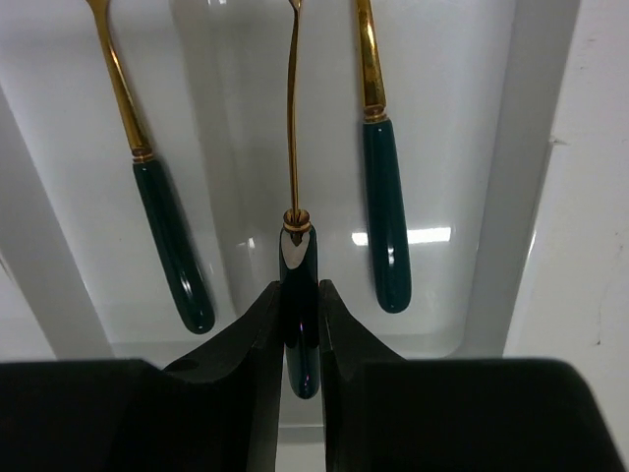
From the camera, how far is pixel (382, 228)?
6.0 inches
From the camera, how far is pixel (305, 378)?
5.5 inches
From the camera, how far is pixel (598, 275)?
7.0 inches
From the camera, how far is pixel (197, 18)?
5.0 inches
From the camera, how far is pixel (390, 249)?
6.1 inches
